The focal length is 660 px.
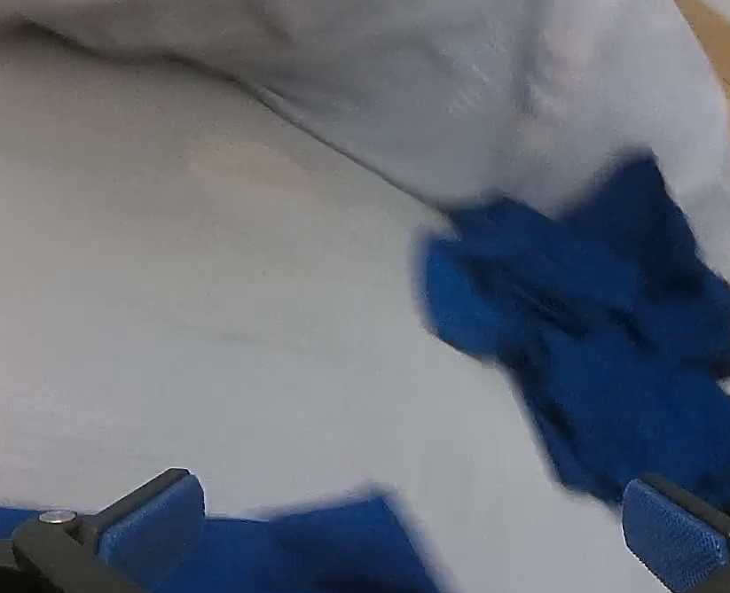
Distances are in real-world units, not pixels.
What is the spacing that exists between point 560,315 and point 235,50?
30.9 centimetres

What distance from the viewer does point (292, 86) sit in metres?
0.491

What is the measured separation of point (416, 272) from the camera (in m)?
0.421

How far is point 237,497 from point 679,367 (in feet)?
1.363

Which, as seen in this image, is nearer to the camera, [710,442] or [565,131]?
[710,442]

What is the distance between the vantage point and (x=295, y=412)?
0.891ft

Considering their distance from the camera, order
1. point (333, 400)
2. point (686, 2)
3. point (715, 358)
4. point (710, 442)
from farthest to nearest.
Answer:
point (686, 2), point (715, 358), point (710, 442), point (333, 400)

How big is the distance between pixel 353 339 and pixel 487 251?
0.203 metres

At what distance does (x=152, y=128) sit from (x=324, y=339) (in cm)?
15.9

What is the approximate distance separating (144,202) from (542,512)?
0.833 ft

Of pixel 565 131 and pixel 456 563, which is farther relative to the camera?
pixel 565 131

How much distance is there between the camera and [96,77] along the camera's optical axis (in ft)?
1.157

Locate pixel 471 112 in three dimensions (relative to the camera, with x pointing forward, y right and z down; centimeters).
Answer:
(53.5, 8.8, -15.6)

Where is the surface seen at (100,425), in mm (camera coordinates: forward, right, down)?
(210, -92, 43)

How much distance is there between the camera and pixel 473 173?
22.00 inches

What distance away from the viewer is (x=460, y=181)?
55.7 centimetres

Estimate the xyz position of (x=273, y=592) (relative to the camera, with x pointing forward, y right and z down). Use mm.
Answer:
(203, -32, 98)

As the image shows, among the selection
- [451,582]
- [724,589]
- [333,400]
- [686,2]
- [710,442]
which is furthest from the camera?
[686,2]

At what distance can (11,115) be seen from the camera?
28.5 centimetres

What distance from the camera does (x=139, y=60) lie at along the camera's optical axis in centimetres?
39.8

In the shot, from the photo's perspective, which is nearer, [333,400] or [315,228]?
[333,400]

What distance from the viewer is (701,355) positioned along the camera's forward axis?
52.3 cm

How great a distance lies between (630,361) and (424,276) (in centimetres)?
17.5
